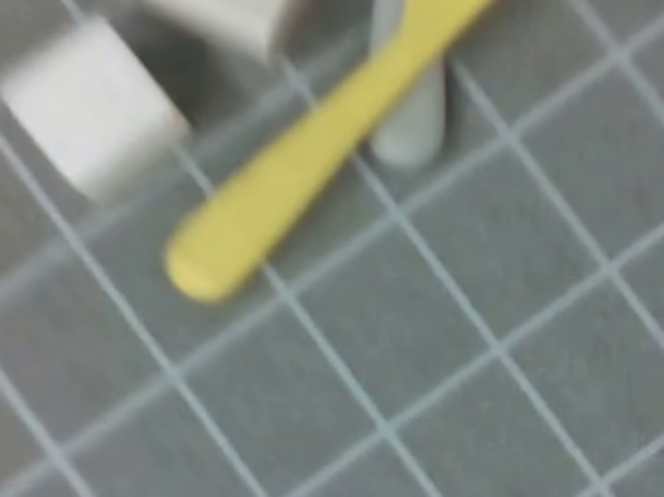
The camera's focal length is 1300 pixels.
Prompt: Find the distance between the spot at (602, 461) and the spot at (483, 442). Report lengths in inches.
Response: 1.4 inches.

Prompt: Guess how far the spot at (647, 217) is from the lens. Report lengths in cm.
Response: 37.9 centimetres.

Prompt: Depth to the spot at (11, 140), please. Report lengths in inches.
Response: 14.9 inches.

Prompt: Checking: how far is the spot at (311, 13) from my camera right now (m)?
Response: 0.382 metres.

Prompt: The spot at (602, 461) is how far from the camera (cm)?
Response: 36.8 centimetres.

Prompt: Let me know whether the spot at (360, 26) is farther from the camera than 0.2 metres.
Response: Yes.

